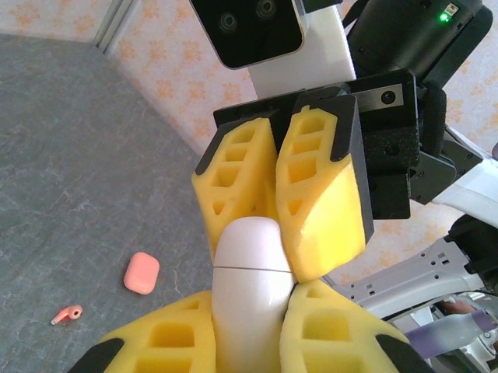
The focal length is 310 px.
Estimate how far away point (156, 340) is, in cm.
6.8
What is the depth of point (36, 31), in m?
0.632
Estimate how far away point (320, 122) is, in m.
0.116
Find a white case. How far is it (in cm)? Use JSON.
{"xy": [250, 276], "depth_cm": 7.3}
